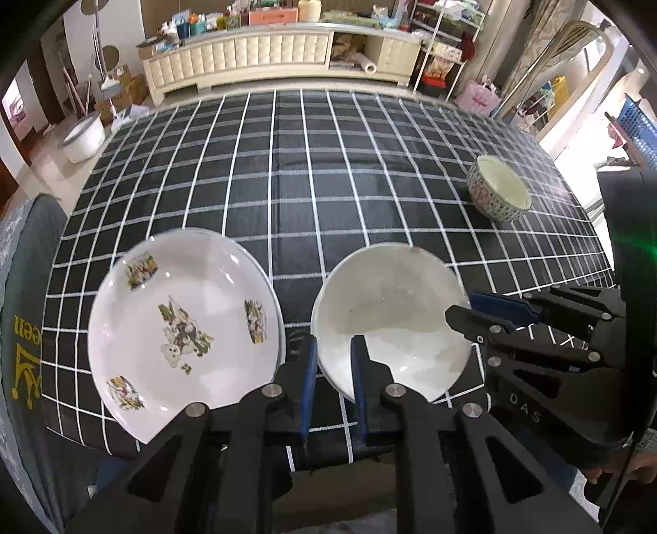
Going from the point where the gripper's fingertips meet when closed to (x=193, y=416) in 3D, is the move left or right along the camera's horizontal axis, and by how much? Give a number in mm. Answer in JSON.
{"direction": "left", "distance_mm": 42}

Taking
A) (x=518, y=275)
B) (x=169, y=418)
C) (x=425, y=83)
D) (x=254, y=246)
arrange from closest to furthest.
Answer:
(x=169, y=418), (x=254, y=246), (x=518, y=275), (x=425, y=83)

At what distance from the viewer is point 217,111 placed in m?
0.333

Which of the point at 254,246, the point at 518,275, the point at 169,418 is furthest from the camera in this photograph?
the point at 518,275

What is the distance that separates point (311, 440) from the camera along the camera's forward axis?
170 mm

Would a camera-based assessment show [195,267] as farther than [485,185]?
No

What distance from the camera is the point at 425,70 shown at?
113.9cm

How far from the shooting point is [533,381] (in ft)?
0.235

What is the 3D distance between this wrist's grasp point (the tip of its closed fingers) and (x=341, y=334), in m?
0.034

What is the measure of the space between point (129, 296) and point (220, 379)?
4.37 inches

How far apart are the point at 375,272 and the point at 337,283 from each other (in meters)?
0.028

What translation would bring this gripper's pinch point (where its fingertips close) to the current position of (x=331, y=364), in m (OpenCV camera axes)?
(0.000, 0.018, 0.013)

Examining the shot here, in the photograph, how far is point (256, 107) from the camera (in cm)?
34.4

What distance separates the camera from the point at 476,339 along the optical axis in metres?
0.127

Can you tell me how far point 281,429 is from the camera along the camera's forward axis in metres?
0.063

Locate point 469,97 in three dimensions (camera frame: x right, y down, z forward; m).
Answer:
(0.945, -1.229, 1.219)

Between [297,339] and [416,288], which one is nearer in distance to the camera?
[416,288]

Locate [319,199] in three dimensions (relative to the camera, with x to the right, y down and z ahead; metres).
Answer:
(-0.014, -0.085, 0.271)

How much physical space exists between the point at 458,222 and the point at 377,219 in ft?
0.373

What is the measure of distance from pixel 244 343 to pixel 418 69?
182.8 cm

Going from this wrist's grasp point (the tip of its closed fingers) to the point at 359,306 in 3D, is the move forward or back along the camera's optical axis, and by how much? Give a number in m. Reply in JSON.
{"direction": "forward", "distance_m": 0.039}

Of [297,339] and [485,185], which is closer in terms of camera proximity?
[297,339]

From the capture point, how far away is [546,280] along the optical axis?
27.5cm

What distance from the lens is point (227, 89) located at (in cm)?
107.9

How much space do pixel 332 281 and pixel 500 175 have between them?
33.2cm

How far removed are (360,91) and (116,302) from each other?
52.4 centimetres

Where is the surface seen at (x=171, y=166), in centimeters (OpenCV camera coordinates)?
(-22.0, -14.9, 27.0)
